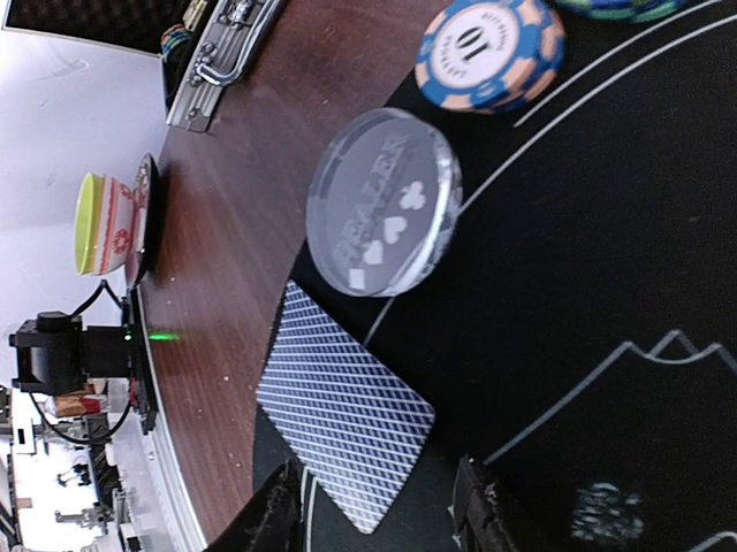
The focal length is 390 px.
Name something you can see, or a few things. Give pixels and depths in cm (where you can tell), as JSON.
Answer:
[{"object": "card", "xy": [346, 404], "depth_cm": 13.1}, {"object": "clear dealer button", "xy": [384, 220]}, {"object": "striped chip", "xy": [491, 52], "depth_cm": 8.7}]

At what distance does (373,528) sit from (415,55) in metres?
0.167

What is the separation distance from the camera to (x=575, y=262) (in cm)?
8.0

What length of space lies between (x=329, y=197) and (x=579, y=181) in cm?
8.1

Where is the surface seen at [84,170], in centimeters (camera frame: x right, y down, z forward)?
(-40.0, -14.1, 42.4)

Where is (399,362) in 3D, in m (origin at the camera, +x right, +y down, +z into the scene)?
(0.007, 0.027, 0.116)

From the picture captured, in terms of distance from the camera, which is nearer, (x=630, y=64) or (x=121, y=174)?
(x=630, y=64)

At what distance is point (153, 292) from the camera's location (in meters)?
0.362

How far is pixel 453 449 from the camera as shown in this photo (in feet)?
0.326

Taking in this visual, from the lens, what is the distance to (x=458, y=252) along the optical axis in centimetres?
10.4

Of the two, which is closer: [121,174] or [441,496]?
[441,496]

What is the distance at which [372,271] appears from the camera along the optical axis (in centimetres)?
11.8

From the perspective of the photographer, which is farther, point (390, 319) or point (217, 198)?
point (217, 198)

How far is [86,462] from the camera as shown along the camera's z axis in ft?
8.286

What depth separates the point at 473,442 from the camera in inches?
3.74

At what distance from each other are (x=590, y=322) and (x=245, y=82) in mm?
247

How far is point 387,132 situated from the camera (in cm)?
11.5

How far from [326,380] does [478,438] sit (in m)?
0.064
